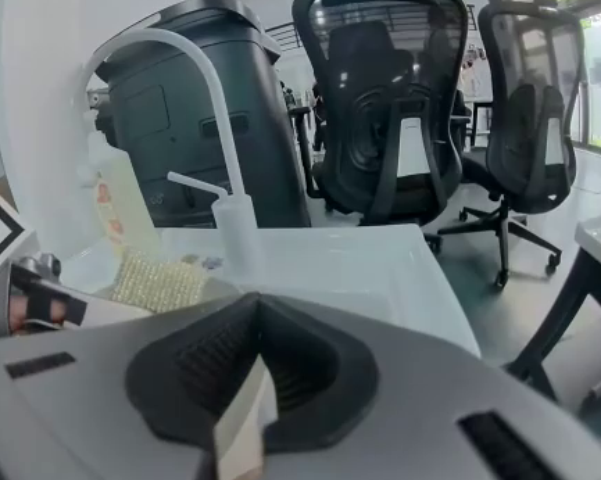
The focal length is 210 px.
- the surface at (x=111, y=307) vs the surface at (x=279, y=243) nearer camera: the surface at (x=111, y=307)
- the surface at (x=147, y=144) vs the surface at (x=344, y=230) nearer camera: the surface at (x=344, y=230)
- the surface at (x=269, y=124) vs the surface at (x=374, y=211) nearer camera: the surface at (x=269, y=124)
- estimated depth of the surface at (x=72, y=219): 34.6 cm
